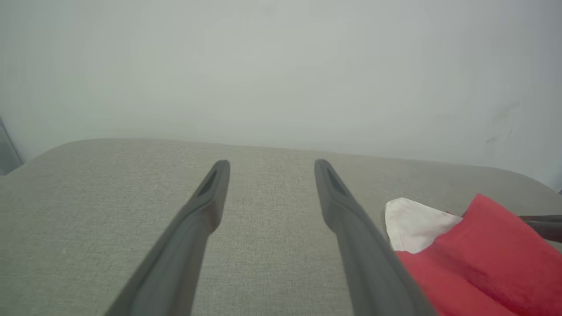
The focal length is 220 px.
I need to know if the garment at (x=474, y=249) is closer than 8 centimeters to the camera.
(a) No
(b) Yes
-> (a)
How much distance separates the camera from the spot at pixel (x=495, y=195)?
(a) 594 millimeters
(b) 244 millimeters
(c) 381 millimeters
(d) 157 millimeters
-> (c)
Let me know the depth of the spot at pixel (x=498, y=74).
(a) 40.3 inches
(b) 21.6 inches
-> (b)
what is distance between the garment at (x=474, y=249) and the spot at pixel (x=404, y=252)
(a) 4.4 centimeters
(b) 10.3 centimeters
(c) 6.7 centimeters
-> (c)
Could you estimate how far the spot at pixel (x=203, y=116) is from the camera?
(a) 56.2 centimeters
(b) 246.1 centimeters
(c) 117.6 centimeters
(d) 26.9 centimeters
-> (a)
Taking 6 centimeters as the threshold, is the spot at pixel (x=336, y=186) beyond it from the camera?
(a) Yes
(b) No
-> (a)
